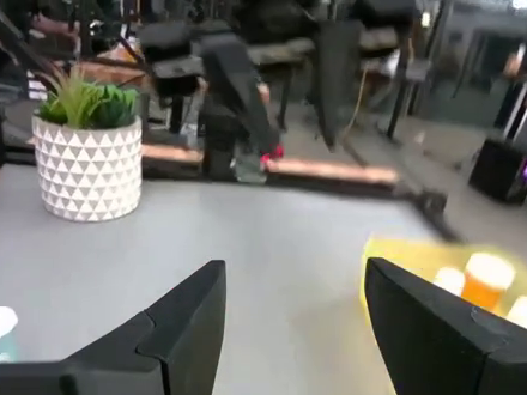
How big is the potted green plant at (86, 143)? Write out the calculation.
Actual span ≈ 17.1 cm
Edges: (86, 81), (86, 220)
Apparent span = 220 - 81 = 139 px
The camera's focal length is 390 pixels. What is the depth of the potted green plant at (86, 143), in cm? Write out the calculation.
Distance = focal length × actual span / apparent span = 390 × 17.1 / 139 = 48.0 cm
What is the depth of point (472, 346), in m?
0.063
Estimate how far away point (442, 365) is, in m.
0.072
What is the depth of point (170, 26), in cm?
23.2
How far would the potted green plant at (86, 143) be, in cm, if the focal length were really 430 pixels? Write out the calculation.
Distance = focal length × actual span / apparent span = 430 × 17.1 / 139 = 52.9 cm
